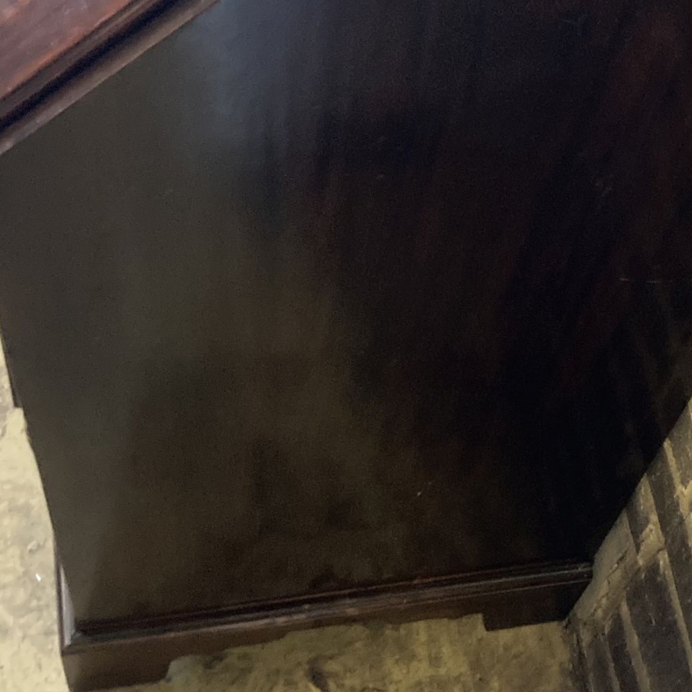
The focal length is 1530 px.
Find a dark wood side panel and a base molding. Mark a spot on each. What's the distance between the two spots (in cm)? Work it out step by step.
Dark wood side panel: pixel (467, 180), depth ≈ 97.7 cm
Base molding: pixel (334, 607), depth ≈ 160.0 cm
Gap in the image plane ≈ 41.8 cm
Depth gap = 160.0 - 97.7 = 62.3 cm
Total distance = sqrt(gap in the image plane^2 + depth gap^2) = sqrt(41.8^2 + 62.3^2) = 75.0 cm
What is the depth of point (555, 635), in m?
1.82
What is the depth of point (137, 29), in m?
0.79
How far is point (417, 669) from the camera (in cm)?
176.0
